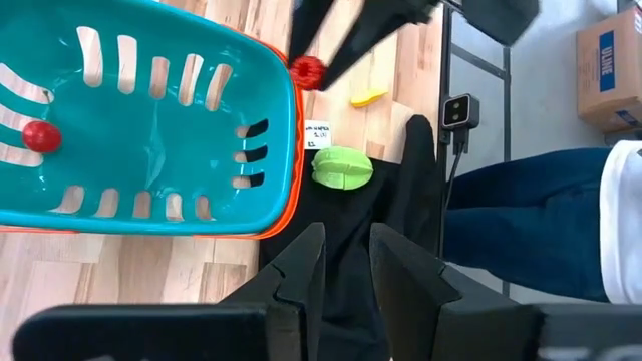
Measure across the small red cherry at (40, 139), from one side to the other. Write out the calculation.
Actual span ≈ 2.4 cm
Edge pixels: (38, 151), (45, 122)
Span in the image = √((45 − 38)² + (151 − 122)²) = 30 px
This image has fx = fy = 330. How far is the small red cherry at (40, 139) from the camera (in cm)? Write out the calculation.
Distance = focal length × actual span ÷ span in the image = 330 × 2.4 ÷ 30 = 26.4 cm
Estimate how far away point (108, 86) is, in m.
0.297
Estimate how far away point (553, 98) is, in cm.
253.3
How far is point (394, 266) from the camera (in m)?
0.079
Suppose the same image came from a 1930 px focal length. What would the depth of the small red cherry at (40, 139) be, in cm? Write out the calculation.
Distance = focal length × actual span ÷ span in the image = 1930 × 2.4 ÷ 30 = 154.4 cm
